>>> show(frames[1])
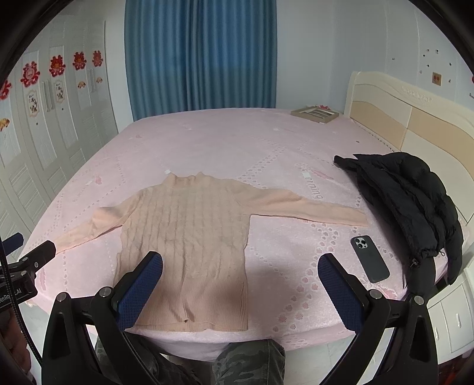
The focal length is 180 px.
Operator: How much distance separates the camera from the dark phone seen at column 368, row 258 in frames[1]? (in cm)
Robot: 36.5
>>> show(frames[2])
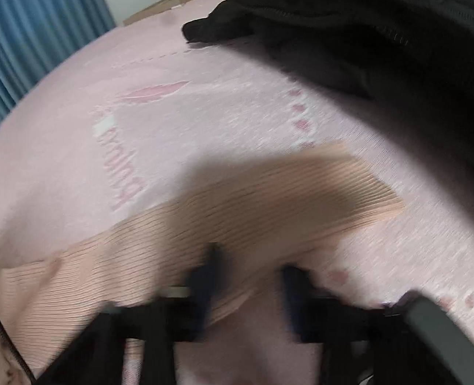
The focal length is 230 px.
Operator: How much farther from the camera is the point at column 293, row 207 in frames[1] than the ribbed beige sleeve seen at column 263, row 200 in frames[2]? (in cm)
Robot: 39.6
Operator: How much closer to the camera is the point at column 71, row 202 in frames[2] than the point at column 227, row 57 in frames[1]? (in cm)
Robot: 147.7
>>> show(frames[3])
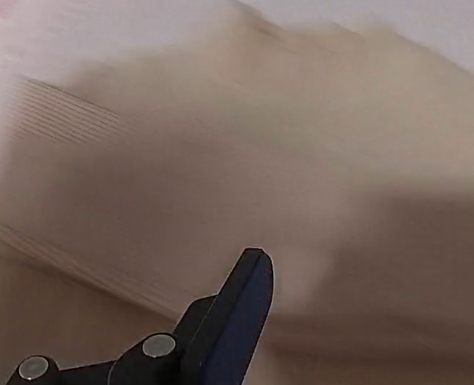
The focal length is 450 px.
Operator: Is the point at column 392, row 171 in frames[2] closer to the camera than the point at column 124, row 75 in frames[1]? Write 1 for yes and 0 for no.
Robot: 1
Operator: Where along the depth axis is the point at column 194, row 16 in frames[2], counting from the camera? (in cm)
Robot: 46.5
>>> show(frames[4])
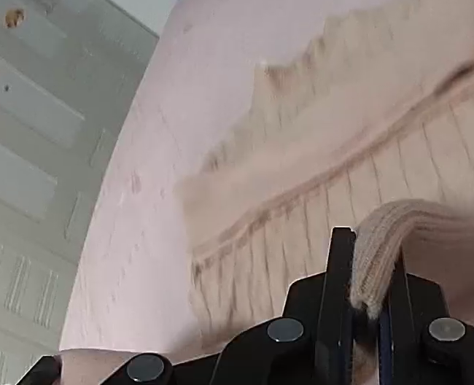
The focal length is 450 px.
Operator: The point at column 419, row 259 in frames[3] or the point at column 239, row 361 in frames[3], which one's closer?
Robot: point at column 239, row 361 in frames[3]
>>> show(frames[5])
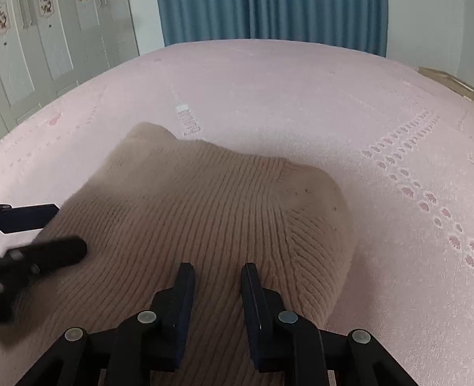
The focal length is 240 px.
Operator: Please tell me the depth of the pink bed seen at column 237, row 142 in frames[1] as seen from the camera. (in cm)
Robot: 90.3
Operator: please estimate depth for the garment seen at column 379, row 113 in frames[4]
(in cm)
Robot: 35.4
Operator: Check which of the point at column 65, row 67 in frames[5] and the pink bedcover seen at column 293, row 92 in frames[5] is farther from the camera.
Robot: point at column 65, row 67 in frames[5]
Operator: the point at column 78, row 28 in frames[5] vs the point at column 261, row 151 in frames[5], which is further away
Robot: point at column 78, row 28 in frames[5]
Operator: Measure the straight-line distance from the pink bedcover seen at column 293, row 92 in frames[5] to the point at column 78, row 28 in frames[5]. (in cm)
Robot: 190.0
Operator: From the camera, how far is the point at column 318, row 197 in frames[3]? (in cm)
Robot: 23.3
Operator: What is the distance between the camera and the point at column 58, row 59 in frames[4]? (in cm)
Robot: 213.5
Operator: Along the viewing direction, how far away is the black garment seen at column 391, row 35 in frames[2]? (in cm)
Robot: 8.5
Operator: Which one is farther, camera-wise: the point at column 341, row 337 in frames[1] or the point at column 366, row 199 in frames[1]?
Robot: point at column 366, row 199 in frames[1]
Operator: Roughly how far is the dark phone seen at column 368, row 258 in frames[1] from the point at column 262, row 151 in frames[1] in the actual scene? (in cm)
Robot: 62.9
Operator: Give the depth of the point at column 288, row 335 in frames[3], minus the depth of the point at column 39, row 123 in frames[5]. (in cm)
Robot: -28.3
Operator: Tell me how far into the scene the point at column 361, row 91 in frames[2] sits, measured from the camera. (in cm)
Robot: 15.8
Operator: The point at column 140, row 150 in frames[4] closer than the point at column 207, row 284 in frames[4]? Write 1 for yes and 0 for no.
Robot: 0
